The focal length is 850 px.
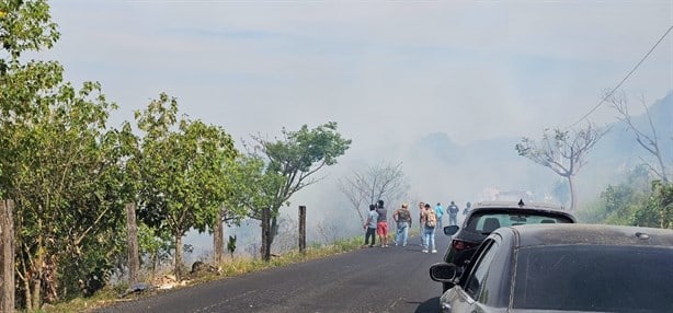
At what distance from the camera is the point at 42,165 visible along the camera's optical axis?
19.0 metres

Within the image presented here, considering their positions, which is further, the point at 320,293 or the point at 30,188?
the point at 30,188

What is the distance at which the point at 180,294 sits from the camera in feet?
50.2

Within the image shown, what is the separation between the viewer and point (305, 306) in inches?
520

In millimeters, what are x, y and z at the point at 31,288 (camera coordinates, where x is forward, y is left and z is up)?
(20172, 7212, -3121)

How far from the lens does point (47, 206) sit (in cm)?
1942

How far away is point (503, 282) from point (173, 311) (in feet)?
29.2

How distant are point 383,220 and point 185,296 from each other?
16.9m

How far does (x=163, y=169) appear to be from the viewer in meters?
20.6

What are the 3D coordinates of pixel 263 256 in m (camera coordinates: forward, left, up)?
(23.69, 2.02, -2.78)

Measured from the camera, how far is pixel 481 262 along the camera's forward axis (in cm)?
587

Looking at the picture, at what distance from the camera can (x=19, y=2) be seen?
51.4 feet

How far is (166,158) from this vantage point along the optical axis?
68.2 ft

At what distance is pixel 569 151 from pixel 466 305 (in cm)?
7295

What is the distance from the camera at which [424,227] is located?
92.7 feet

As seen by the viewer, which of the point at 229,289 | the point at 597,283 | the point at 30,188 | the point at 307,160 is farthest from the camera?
the point at 307,160

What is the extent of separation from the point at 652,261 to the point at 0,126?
48.9 ft

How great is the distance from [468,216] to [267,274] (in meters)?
8.19

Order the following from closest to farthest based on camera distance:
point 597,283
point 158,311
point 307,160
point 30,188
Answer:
point 597,283, point 158,311, point 30,188, point 307,160

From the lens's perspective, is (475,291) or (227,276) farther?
(227,276)

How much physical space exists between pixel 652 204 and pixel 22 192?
31764 mm

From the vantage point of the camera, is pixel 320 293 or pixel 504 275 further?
pixel 320 293

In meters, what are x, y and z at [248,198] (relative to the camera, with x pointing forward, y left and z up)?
(39.75, 4.11, -1.96)
